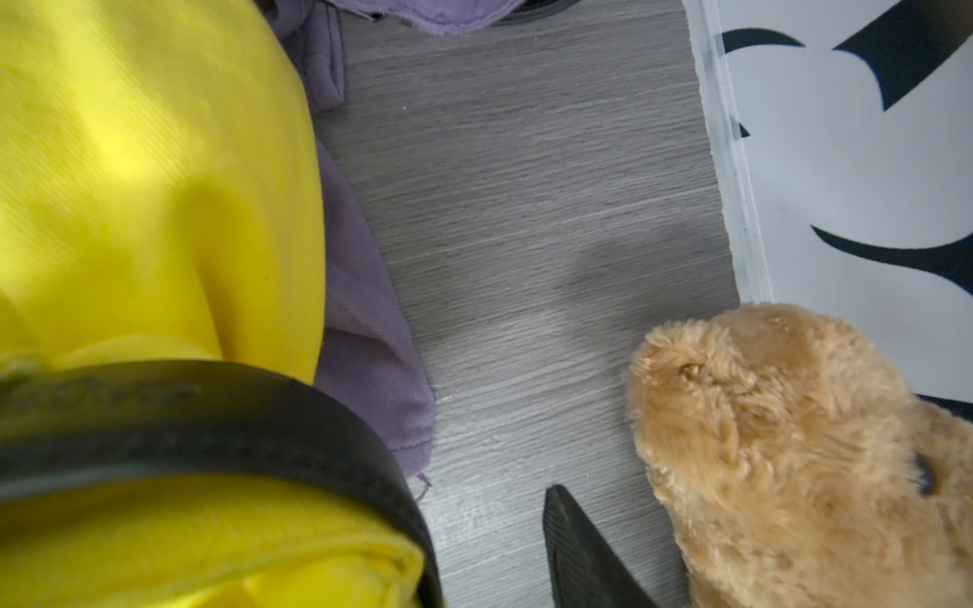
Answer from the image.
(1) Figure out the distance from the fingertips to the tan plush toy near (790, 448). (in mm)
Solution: 110 mm
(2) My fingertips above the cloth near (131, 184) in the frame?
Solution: no
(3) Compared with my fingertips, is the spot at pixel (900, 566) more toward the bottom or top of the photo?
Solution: bottom
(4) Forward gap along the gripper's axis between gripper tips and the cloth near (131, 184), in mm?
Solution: 21 mm
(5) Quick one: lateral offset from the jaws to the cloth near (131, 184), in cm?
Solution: left by 8.2 cm
